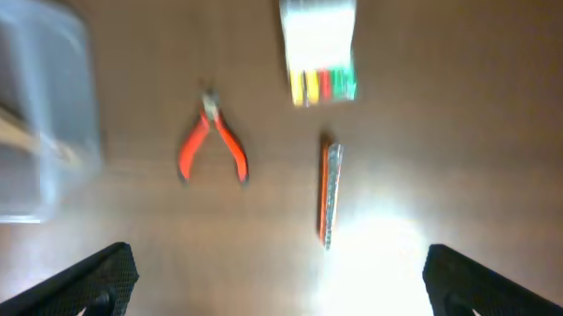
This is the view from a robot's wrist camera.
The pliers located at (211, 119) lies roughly 246 millimetres from the fingertips.
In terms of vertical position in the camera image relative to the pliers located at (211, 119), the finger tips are further down.
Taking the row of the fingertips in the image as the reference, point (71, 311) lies below it.
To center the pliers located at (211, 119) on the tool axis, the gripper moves 71 millimetres left and 36 millimetres down.
